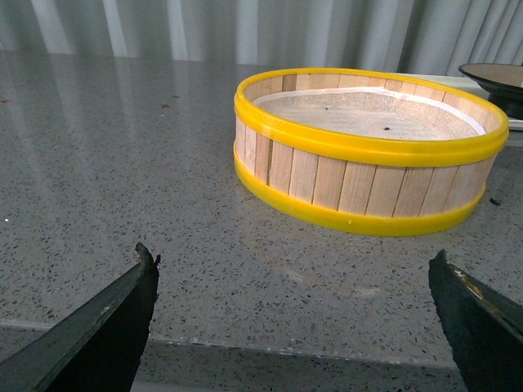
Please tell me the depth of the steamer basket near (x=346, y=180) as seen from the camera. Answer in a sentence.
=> I'd estimate 20.3 centimetres.
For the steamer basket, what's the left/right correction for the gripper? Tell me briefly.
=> Around 4.4 centimetres right.
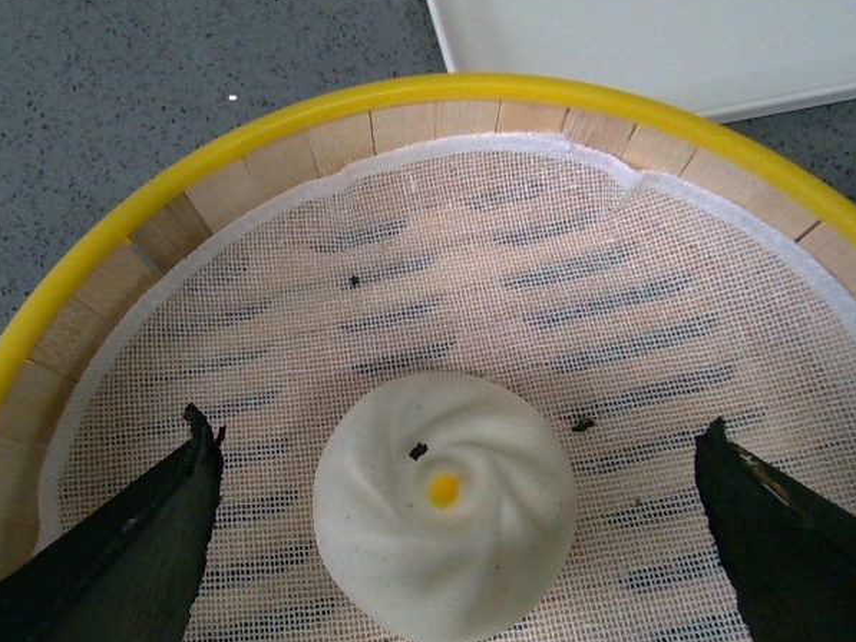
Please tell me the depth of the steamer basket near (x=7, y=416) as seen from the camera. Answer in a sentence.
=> I'd estimate 12.1 centimetres.
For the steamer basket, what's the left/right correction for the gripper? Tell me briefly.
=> Around 9.3 centimetres left.
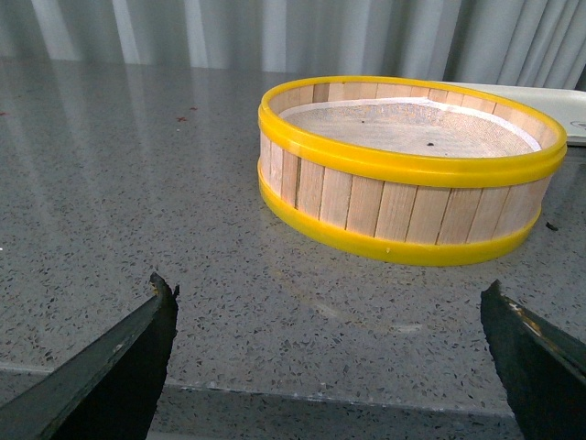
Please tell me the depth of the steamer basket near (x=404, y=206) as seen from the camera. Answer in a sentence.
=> I'd estimate 20.1 centimetres.
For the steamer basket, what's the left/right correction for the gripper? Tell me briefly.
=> Around 5.3 centimetres right.
